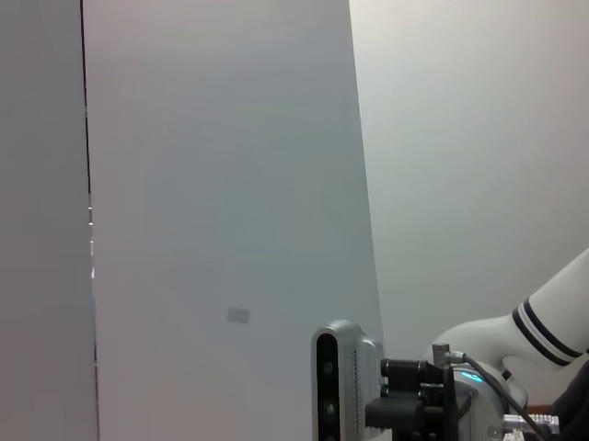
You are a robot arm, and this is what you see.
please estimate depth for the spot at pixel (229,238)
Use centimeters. 81.9
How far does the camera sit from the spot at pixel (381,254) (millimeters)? 2467
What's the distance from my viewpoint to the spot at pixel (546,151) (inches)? 96.6
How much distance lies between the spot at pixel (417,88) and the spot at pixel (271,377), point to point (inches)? 76.8
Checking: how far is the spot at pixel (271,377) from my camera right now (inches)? 31.4
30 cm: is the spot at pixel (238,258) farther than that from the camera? yes
